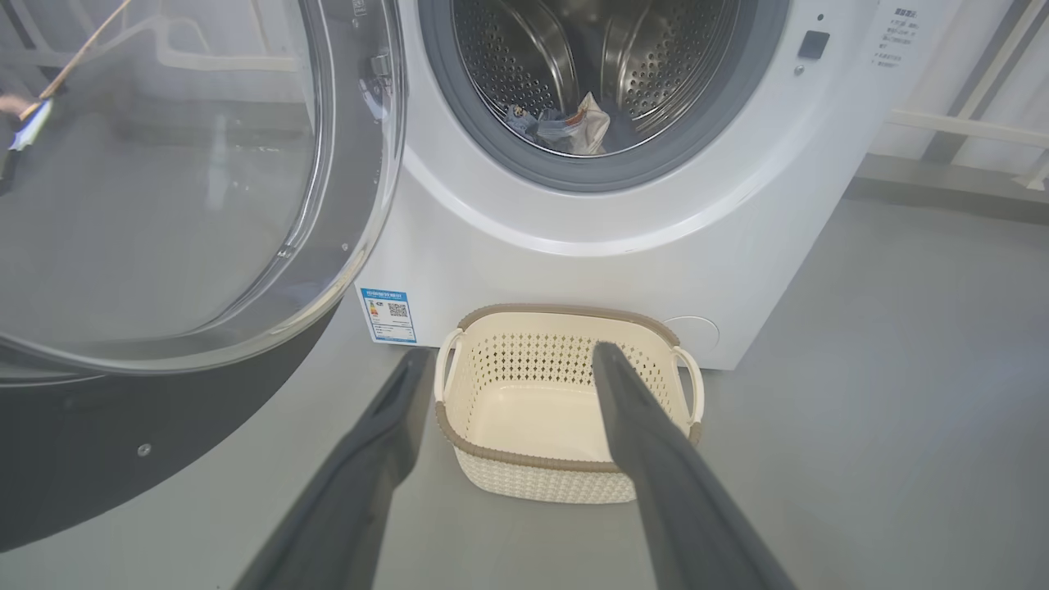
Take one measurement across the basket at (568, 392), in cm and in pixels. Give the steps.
True size ≈ 22.8 cm
Edges: (562, 501), (573, 307)
Apparent size = sqrt((573 - 562)^2 + (501 - 307)^2) = 194 px
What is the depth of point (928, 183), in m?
1.157
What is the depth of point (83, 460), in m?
0.180
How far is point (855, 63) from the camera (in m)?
0.331
